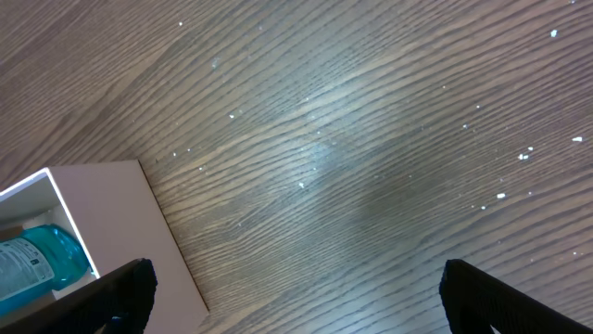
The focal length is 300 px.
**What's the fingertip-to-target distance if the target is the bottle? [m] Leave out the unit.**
0.345

